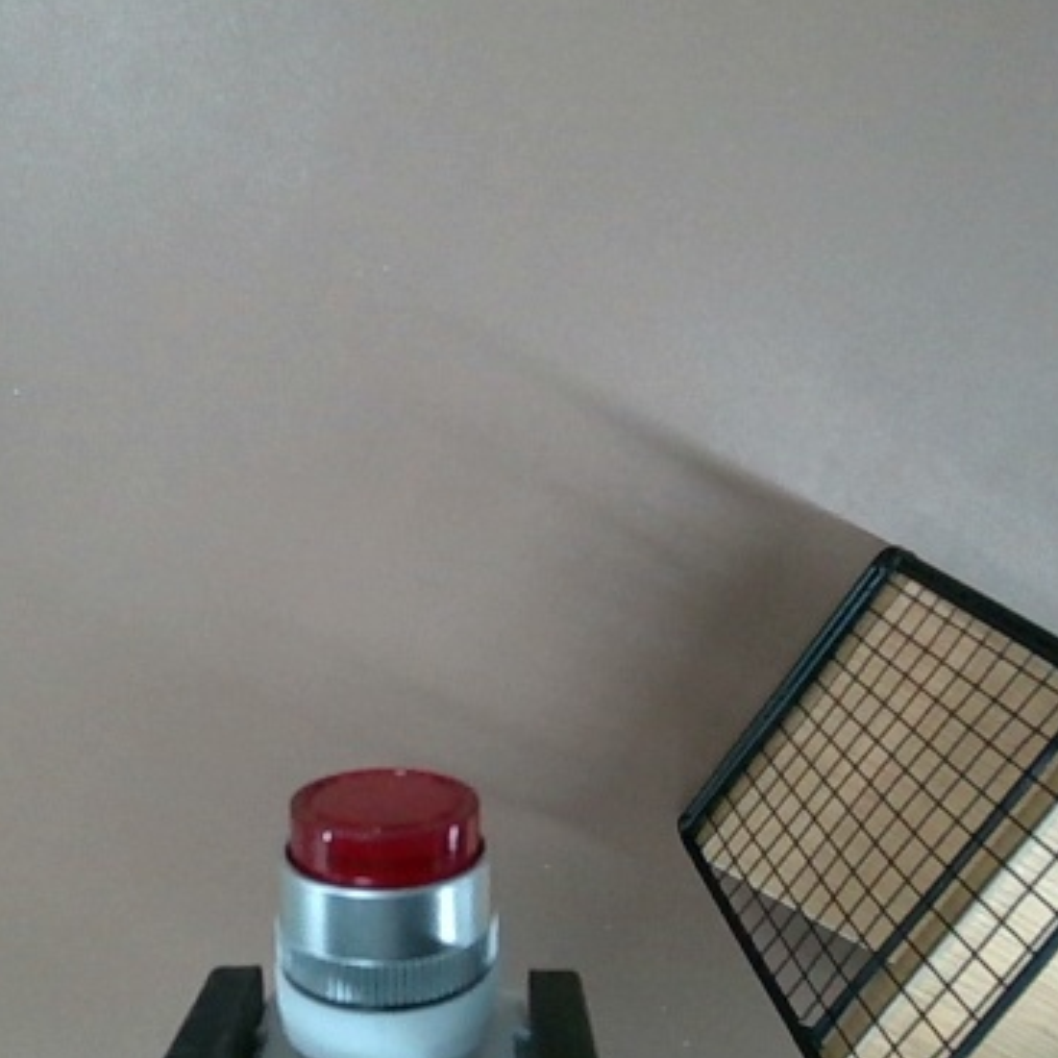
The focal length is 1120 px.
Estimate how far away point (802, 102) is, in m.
0.413
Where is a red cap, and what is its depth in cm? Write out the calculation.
Location: (384, 825)
Edge pixels: (292, 830), (479, 830)
Size in pixels = 479 - 292 = 187 px
True size ≈ 2.3 cm
Distance = focal length × true size / size in pixels = 1120 × 2.3 / 187 = 13.8 cm
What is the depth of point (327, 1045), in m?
0.133
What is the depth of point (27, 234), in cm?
40.7
